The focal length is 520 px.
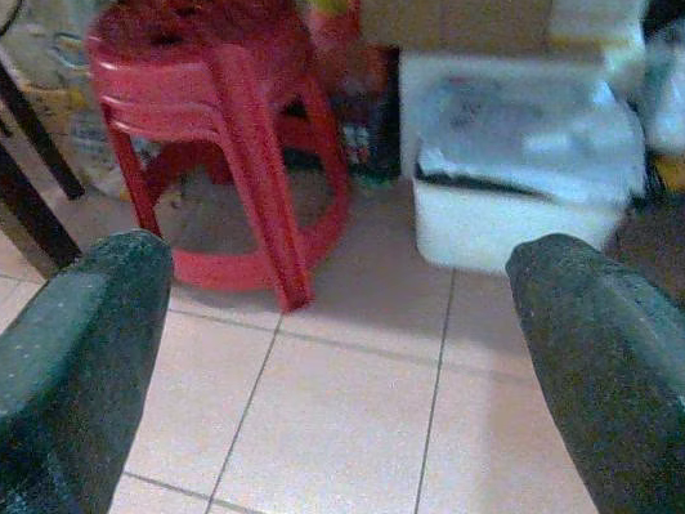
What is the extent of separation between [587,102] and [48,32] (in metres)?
1.09

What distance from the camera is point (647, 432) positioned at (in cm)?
6.5

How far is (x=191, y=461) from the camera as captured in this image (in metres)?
0.80

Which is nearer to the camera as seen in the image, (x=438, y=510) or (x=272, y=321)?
(x=438, y=510)

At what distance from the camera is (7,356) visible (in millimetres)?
60

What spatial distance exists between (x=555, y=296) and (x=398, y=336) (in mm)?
829

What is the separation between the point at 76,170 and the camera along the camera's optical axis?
1.18 m

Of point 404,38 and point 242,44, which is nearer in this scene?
point 242,44

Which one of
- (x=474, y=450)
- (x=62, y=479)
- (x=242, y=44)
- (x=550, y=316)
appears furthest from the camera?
(x=474, y=450)

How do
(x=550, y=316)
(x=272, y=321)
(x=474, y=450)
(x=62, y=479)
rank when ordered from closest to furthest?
(x=62, y=479) → (x=550, y=316) → (x=474, y=450) → (x=272, y=321)

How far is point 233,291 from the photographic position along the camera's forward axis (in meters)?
0.98

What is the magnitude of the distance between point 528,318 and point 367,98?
3.307 ft

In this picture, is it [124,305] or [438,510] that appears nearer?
[124,305]

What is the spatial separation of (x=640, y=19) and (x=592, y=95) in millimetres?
162

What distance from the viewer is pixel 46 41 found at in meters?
1.09

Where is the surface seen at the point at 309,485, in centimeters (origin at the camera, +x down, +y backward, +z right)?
(33.3, -76.7, -4.9)

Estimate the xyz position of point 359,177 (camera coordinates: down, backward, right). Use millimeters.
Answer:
(-175, -1139, 37)

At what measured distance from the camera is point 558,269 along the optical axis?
8.6 centimetres

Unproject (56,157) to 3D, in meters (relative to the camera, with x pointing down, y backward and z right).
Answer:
(-0.220, -1.120, -0.636)

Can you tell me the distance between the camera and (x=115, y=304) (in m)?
0.07

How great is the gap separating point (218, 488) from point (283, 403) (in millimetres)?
156

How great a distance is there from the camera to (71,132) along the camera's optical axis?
1064 mm

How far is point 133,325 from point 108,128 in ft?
2.52
